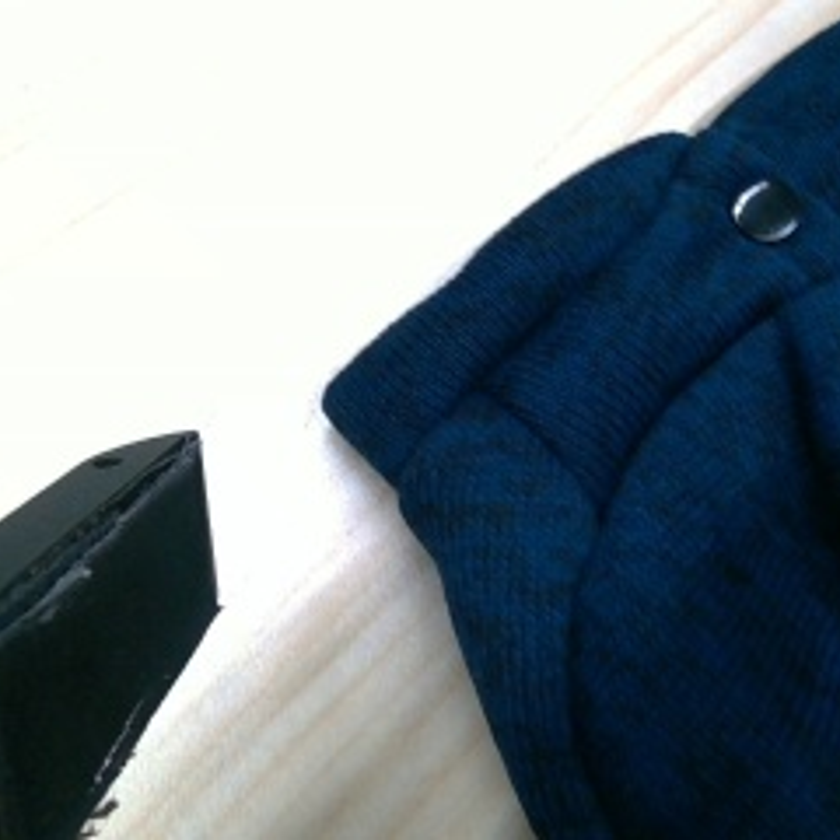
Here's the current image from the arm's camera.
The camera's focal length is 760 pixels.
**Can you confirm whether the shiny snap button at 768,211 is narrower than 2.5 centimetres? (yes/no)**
yes

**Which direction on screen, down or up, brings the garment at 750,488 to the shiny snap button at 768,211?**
up

